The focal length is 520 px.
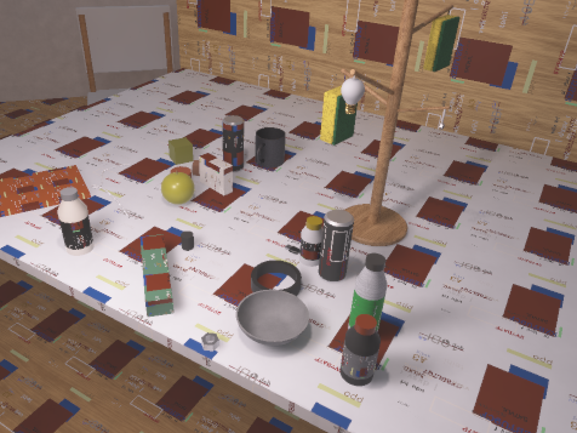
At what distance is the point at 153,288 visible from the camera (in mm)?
883

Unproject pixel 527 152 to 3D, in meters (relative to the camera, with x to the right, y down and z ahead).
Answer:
(0.678, -0.183, 1.507)

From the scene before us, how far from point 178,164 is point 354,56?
680 millimetres

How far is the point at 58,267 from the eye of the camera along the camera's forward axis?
96.9 centimetres

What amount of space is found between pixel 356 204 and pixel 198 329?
0.52 meters

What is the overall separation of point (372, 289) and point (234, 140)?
0.61 metres

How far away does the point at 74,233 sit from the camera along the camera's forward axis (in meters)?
0.97

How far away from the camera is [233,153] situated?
4.216ft

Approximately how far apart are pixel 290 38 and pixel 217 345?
3.913ft

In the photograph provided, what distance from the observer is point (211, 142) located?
1.45 meters

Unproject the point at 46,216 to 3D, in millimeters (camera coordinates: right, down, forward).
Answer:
(-527, 0, 1107)

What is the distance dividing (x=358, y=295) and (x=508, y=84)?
3.096 feet

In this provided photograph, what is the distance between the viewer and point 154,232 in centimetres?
108.1

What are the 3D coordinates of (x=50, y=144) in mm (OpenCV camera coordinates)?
(-651, -194, 1390)

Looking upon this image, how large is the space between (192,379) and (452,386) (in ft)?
3.57

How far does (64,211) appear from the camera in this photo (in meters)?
0.95

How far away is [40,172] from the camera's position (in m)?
1.24

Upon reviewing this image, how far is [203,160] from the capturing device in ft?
4.01
